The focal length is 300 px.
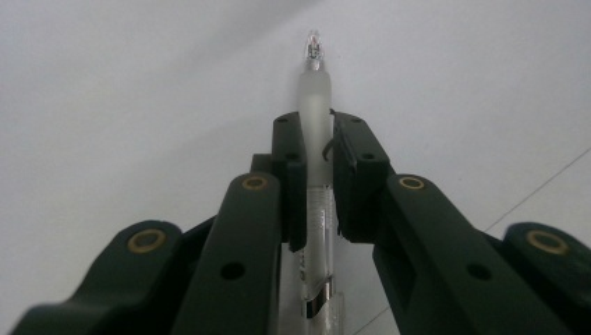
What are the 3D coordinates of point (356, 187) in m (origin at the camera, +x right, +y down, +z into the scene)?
(0.017, 0.005, 0.083)

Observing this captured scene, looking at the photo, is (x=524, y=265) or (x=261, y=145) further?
(x=261, y=145)

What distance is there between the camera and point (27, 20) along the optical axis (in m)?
0.116

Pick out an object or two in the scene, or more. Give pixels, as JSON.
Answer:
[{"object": "clear pen", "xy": [314, 84]}]

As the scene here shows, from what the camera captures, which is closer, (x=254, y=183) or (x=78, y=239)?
(x=254, y=183)

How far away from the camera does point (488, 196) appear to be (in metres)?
0.119

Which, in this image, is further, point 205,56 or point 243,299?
point 205,56

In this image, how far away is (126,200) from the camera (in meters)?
0.110

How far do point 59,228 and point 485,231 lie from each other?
0.159 meters

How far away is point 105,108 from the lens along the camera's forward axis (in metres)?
0.114

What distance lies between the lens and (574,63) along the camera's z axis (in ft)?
0.423

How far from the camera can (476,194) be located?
0.119m

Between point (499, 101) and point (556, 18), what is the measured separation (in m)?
0.048

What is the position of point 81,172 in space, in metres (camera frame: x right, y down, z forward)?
(-0.078, 0.002, 0.110)

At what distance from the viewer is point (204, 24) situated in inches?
4.74

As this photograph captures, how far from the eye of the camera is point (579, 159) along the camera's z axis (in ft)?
0.405

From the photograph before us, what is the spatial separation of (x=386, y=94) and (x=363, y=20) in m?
0.033

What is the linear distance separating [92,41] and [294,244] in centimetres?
11.0
